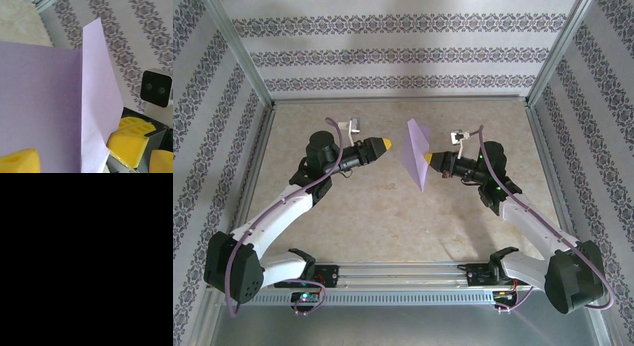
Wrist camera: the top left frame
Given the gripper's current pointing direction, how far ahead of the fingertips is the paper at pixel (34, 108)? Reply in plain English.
Counting only the direction the gripper points, the paper at pixel (34, 108) is ahead of the jaw tips by 84 mm.
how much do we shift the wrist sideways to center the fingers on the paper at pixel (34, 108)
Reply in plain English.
The arm's lateral step to align the jaws with the paper at pixel (34, 108) is 53 mm left.
